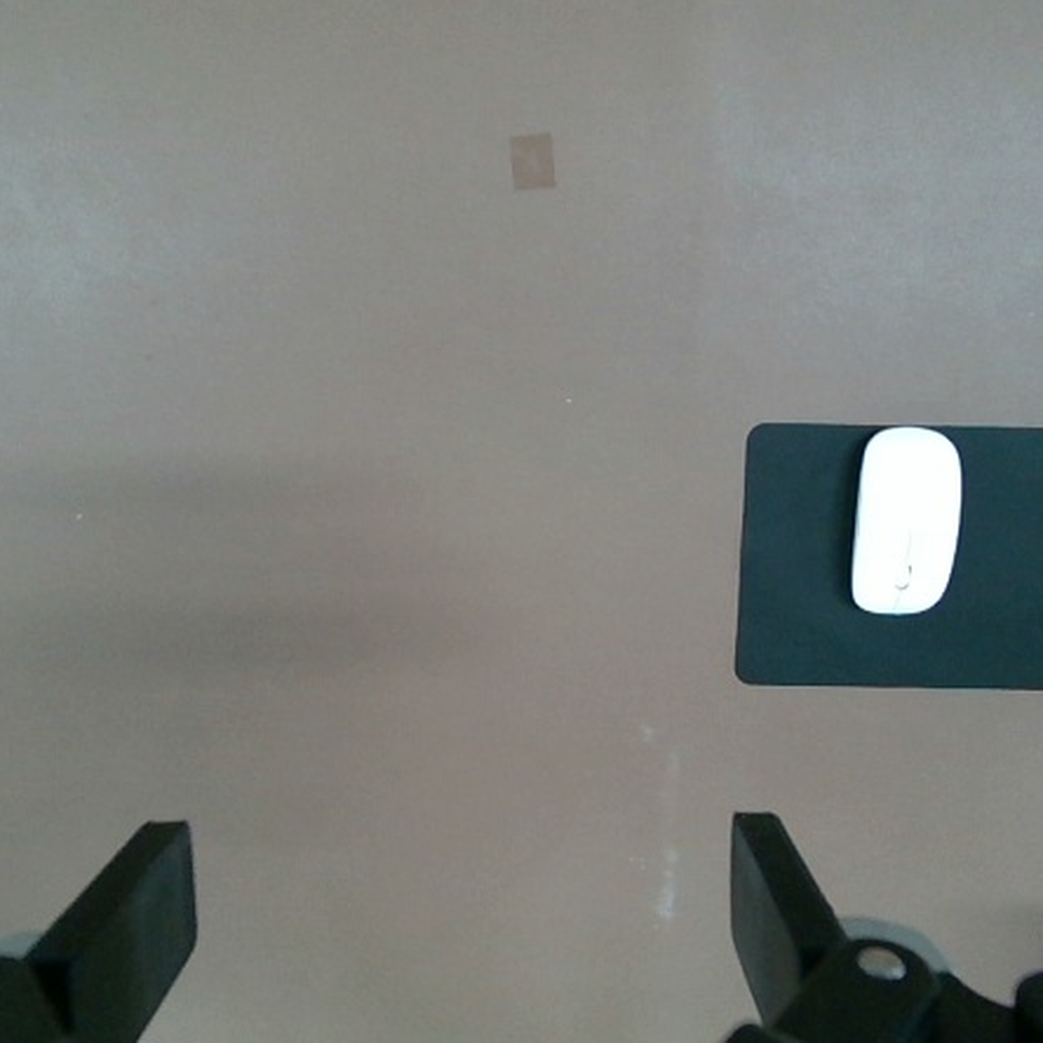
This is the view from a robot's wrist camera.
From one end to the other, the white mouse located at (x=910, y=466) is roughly 11.1 cm.
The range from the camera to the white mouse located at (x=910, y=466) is 52.8 cm.
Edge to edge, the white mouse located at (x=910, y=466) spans 5.9 cm.
